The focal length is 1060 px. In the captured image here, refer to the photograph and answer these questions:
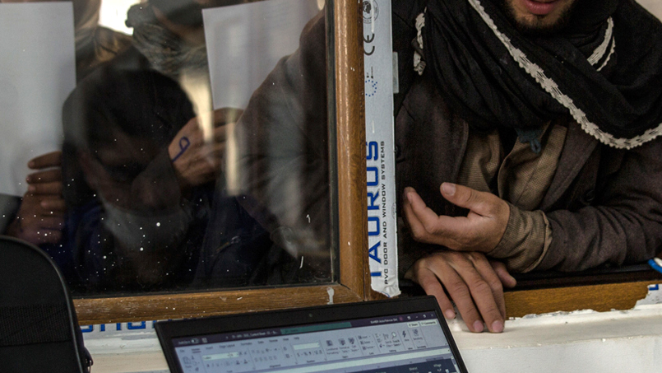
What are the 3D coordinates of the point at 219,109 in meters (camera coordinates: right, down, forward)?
(-0.16, -0.11, 1.55)

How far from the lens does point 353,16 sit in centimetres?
147

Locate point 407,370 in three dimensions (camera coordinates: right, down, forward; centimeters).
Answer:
(8, 20, 114)

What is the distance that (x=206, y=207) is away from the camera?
1522mm

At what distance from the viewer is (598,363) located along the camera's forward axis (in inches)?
55.7

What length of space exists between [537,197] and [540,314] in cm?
25

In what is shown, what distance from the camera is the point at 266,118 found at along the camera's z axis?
5.07 feet

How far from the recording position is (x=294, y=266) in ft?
4.92

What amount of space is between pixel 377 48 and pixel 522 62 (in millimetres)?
313

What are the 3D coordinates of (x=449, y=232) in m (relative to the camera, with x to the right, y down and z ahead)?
(0.18, 0.07, 1.58)

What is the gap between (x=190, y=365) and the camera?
1.02 m

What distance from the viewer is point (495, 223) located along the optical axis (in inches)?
63.0

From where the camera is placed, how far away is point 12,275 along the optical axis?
1.08 metres

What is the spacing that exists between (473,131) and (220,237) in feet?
1.59

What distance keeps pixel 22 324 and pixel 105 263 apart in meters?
0.41

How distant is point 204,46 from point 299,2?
152 millimetres

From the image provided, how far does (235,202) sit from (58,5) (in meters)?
0.37

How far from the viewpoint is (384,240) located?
1.49m
